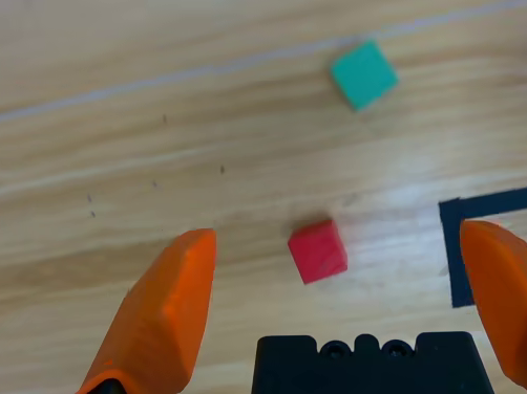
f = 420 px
Q1. Viewed upside down, would the red cube located at (317, 247) look higher in the photo than the green cube located at (363, 74)?
A1. yes

Q2. When a scanner sweeps this picture from top to bottom, does it reach the red cube located at (317, 247) earlier than the green cube located at (363, 74)?
A2. no

Q3. With sorted(objs, key=lambda o: o.x), would the green cube located at (363, 74) appear before or after a detection at the image's centre column?
A3. after

